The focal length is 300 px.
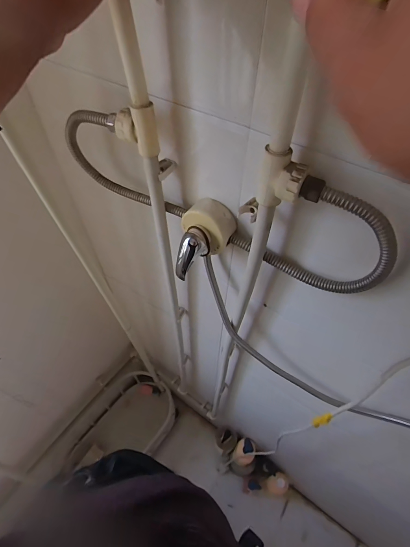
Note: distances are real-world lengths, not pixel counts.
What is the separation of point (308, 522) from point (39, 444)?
1119 millimetres

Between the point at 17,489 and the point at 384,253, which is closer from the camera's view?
the point at 384,253

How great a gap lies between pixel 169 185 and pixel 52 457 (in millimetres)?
1275

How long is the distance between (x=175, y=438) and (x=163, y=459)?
0.350 feet

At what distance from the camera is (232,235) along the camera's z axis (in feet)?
1.511

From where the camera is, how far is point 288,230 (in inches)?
15.62

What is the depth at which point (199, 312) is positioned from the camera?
717 mm

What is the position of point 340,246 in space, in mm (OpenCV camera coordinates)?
(169, -34, 369)

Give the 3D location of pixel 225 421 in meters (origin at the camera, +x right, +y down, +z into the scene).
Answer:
(0.090, 0.658, 1.319)

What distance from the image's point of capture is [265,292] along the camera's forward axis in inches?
20.29

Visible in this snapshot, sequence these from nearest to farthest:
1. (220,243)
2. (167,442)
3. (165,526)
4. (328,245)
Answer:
1. (165,526)
2. (328,245)
3. (220,243)
4. (167,442)

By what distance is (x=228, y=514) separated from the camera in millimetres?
1355

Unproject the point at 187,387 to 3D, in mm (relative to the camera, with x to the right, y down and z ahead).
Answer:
(-73, 474, 1236)

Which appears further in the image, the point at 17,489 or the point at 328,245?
the point at 17,489

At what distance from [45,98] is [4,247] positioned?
0.425 m

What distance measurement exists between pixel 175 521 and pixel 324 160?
39.2 cm

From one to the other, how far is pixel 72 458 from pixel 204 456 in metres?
0.616

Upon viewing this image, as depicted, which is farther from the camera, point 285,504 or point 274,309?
point 285,504

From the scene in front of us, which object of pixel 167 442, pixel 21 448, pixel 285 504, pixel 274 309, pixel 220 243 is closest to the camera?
pixel 220 243

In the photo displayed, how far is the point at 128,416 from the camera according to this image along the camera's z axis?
1494mm

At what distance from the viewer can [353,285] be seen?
1.209 feet

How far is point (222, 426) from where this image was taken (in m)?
1.363

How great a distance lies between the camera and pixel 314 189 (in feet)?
0.976
